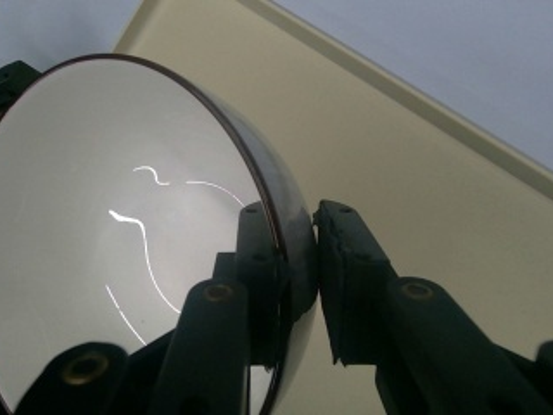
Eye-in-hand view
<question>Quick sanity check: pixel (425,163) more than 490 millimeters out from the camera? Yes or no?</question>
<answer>no</answer>
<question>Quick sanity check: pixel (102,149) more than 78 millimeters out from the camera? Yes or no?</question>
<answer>yes</answer>
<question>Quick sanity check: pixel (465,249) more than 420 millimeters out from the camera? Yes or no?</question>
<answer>no</answer>
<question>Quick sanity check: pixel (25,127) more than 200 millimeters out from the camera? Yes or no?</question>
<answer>no</answer>
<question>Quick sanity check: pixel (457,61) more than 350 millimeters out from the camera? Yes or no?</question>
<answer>no</answer>
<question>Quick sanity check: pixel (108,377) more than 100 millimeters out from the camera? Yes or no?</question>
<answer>no</answer>
